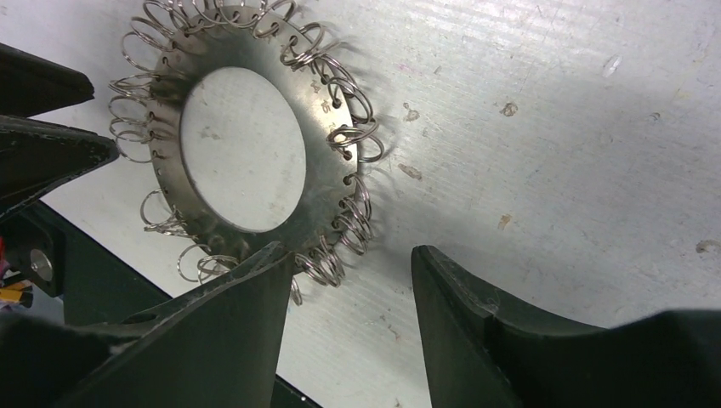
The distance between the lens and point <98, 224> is 10.8 in.
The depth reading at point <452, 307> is 3.5 in.
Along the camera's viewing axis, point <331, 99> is 6.4 in out.
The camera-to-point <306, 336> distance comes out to 8.3 in.
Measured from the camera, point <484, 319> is 2.8 in away.
